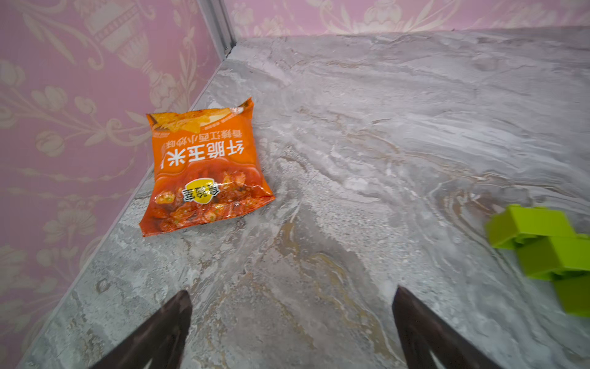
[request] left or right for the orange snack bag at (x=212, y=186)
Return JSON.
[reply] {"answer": "left"}
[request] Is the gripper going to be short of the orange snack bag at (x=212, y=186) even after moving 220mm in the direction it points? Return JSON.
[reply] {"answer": false}
